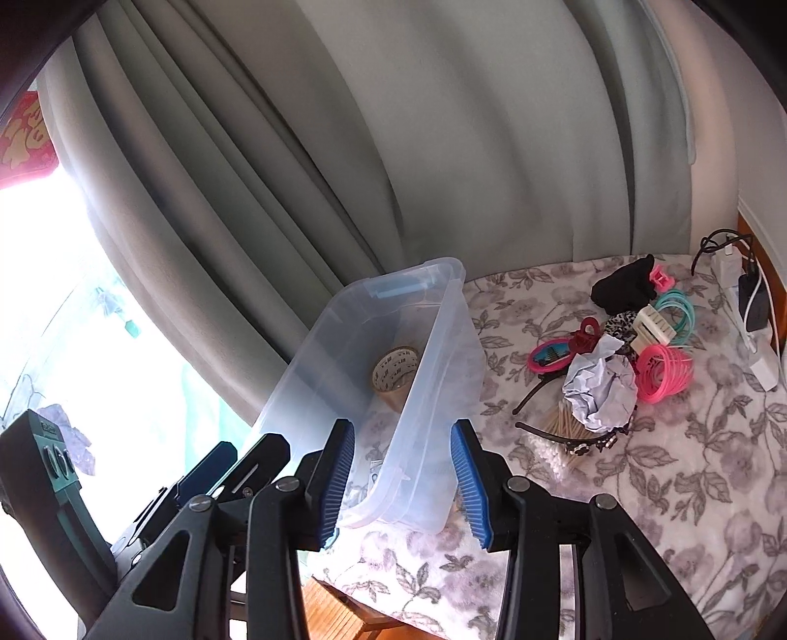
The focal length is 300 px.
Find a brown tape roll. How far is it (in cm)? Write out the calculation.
Position in the image: (394, 369)
Endpoints: (383, 401), (403, 346)
Apparent size = sqrt((403 - 383)**2 + (401 - 346)**2) = 59 px
Real size ~ 8.9 cm
Distance = focal length * real size / apparent size = 300 * 8.9 / 59 = 45.3 cm
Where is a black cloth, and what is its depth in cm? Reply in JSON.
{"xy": [627, 290], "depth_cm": 30.9}
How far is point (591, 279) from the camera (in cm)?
41.5
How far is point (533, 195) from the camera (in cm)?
39.1
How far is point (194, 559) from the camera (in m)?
0.044
